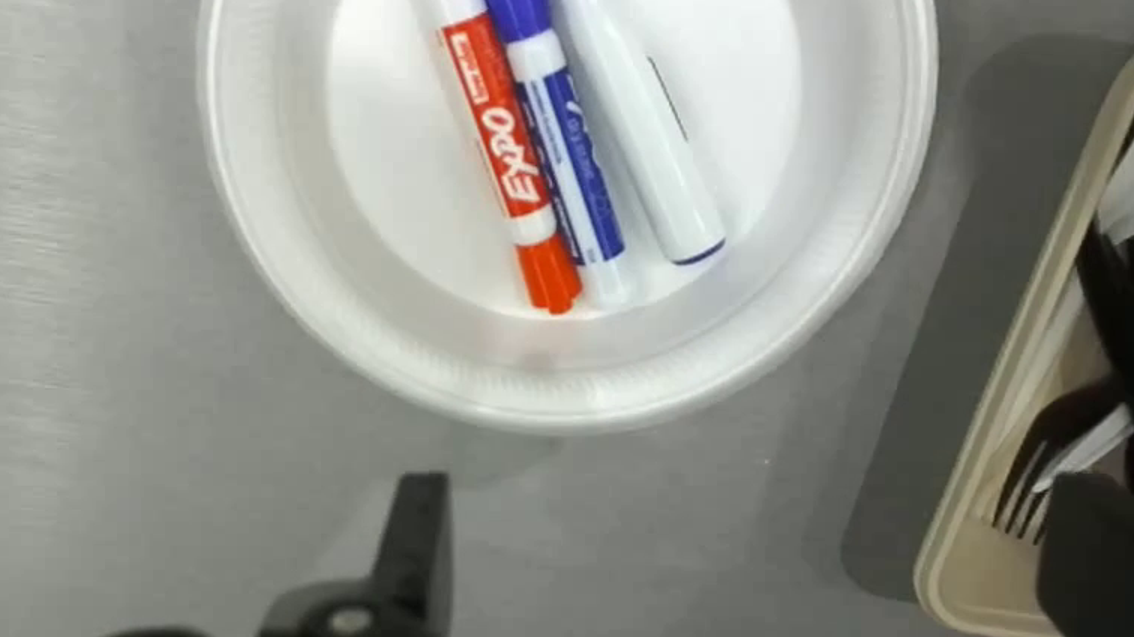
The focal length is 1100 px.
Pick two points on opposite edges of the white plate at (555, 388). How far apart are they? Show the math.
Real size ≈ 22.4 cm
Edge pixels: (204, 131), (930, 131)
Apparent size = 930 − 204 = 726 px
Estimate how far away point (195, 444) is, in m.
0.418
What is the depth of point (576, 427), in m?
0.386
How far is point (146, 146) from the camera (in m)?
0.368
